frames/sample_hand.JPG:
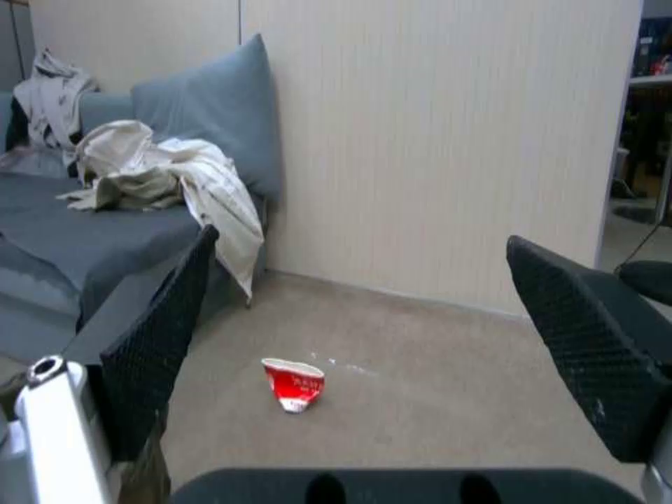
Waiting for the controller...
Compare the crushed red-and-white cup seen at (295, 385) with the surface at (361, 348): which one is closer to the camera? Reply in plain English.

In the depth comparison of the crushed red-and-white cup seen at (295, 385) and the surface at (361, 348), the closer one is the crushed red-and-white cup seen at (295, 385).

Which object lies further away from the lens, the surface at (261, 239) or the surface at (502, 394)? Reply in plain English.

Measured from the camera, the farther of the surface at (261, 239) and the surface at (502, 394) is the surface at (261, 239).

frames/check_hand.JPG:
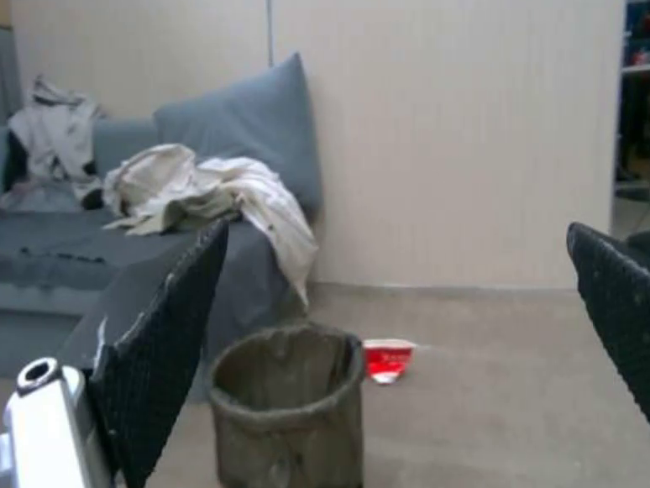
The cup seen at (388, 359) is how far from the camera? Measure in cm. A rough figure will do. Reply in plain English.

The estimated depth of the cup seen at (388, 359) from the camera is 109 centimetres.

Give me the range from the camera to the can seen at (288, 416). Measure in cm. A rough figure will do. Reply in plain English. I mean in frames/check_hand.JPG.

The estimated depth of the can seen at (288, 416) from the camera is 54 centimetres.

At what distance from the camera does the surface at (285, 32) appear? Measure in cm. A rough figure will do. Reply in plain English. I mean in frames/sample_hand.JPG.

From where the picture was taken, the surface at (285, 32) is about 126 centimetres away.

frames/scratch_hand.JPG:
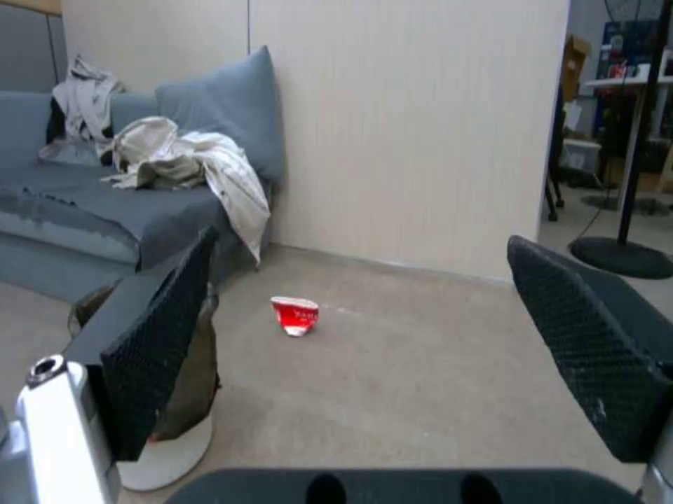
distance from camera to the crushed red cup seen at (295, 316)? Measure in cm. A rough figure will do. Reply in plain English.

The crushed red cup seen at (295, 316) appears at a camera distance of 107 centimetres.

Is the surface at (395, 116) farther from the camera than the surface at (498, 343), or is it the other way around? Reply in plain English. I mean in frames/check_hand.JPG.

For the surface at (395, 116) versus the surface at (498, 343), the deeper object is the surface at (395, 116).

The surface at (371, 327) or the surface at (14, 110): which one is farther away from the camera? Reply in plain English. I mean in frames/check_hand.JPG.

Of the surface at (371, 327) and the surface at (14, 110), the more remote from the camera is the surface at (14, 110).

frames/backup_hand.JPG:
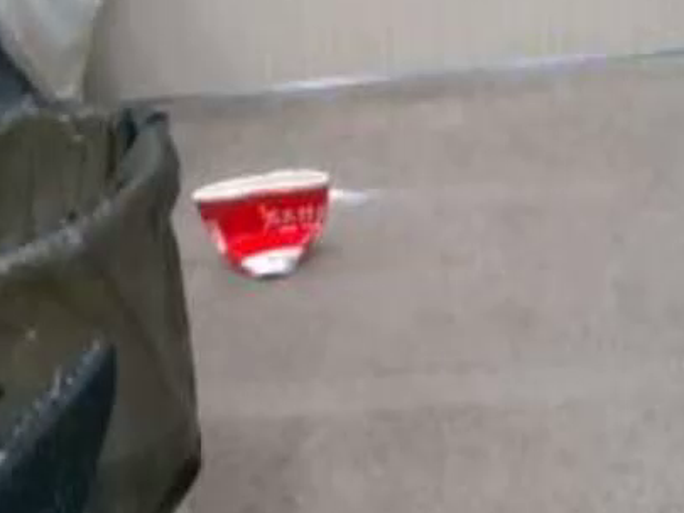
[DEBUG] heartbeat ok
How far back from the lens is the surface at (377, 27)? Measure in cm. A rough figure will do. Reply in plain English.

From where the picture was taken, the surface at (377, 27) is about 150 centimetres away.

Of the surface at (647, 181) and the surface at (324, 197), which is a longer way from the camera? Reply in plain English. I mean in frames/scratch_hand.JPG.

As for the surface at (647, 181) and the surface at (324, 197), the farther away is the surface at (647, 181).

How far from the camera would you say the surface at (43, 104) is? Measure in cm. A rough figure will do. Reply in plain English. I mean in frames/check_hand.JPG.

The depth of the surface at (43, 104) is 183 centimetres.

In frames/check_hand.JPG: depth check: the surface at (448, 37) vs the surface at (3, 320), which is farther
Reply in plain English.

Given the surface at (448, 37) and the surface at (3, 320), the farther one from the lens is the surface at (448, 37).

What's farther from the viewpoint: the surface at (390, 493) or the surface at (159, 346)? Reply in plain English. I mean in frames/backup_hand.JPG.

When the surface at (390, 493) and the surface at (159, 346) are compared by camera distance, the farther is the surface at (390, 493).

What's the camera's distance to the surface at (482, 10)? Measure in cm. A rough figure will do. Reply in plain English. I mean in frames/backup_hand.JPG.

Relative to the camera, the surface at (482, 10) sits at a depth of 148 centimetres.

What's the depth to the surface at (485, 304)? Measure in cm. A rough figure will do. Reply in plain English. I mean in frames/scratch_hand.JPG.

Measured from the camera, the surface at (485, 304) is 124 centimetres away.

